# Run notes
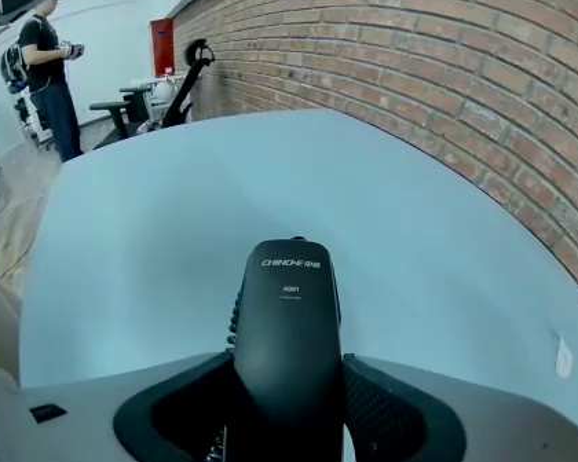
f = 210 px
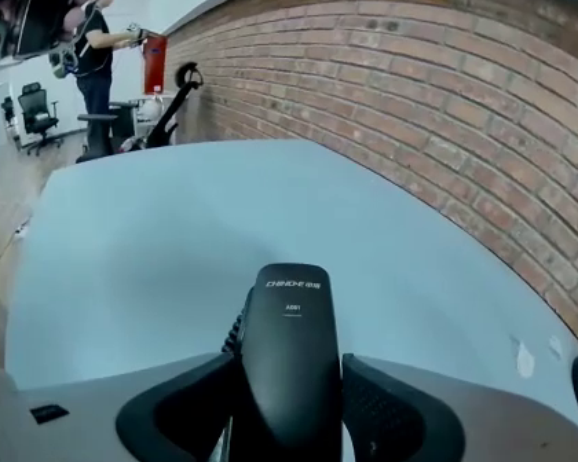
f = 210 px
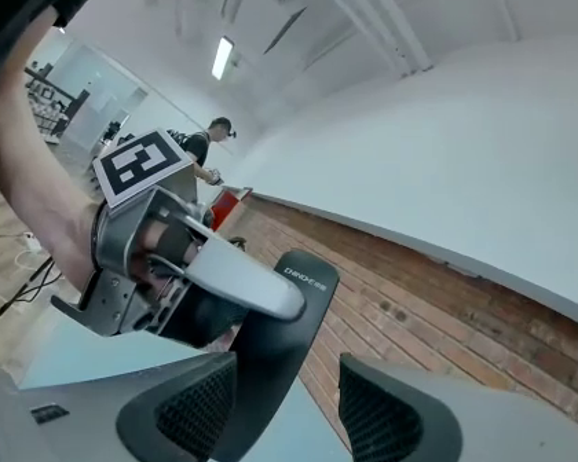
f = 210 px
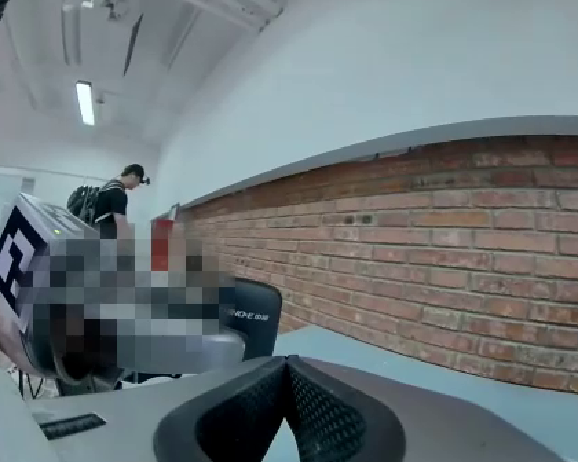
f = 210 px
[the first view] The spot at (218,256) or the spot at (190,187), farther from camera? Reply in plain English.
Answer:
That would be the spot at (190,187).
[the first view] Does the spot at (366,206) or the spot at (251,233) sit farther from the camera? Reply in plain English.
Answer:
The farther one is the spot at (366,206).
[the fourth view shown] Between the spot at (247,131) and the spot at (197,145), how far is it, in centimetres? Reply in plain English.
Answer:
roughly 98.8 centimetres
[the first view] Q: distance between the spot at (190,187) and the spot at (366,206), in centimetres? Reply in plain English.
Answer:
~25.2 centimetres
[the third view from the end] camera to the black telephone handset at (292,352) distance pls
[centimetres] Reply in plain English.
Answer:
Roughly 9.7 centimetres.
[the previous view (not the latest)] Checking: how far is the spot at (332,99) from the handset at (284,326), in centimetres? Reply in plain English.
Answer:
Roughly 273.5 centimetres in a straight line.
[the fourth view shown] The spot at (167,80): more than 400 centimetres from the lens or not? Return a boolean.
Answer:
false
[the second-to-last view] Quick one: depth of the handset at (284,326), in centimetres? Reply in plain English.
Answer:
Estimated at 12.4 centimetres.
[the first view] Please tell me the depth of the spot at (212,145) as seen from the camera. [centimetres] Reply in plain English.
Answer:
That's 38.5 centimetres.
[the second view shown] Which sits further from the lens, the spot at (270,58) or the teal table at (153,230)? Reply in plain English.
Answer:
Farther: the spot at (270,58)
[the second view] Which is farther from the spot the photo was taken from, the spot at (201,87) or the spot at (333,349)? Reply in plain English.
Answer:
the spot at (201,87)
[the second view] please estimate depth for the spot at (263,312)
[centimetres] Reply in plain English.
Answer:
11.0 centimetres or so.
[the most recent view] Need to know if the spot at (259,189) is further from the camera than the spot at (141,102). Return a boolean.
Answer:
false
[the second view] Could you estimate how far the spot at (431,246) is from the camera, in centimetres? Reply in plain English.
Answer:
The spot at (431,246) sits about 35.4 centimetres away.
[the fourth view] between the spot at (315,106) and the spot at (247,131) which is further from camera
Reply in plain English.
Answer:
That's the spot at (247,131).
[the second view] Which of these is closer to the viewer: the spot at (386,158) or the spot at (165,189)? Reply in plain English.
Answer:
Going with the spot at (165,189).
